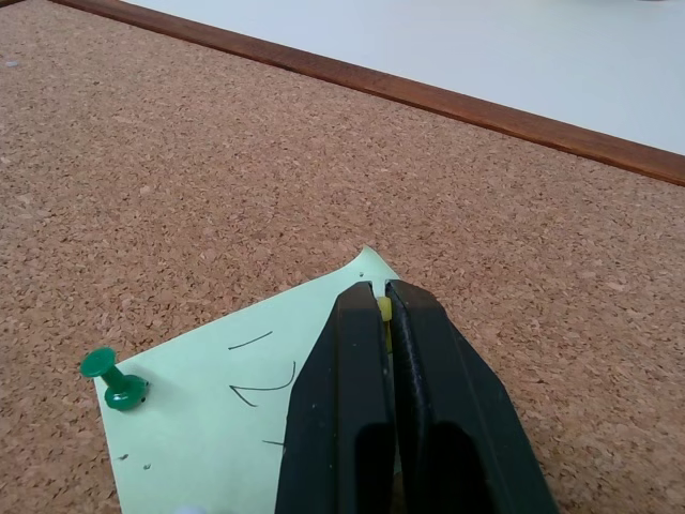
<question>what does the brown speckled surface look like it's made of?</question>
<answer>Cork</answer>
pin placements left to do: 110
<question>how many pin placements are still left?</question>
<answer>110 pin placements</answer>
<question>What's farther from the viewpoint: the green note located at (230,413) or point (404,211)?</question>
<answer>point (404,211)</answer>
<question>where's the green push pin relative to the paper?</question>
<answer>The green push pin is stuck in the left corner of the paper.</answer>
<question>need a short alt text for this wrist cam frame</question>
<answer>Gripper over a pinned paper note on a corkboard</answer>
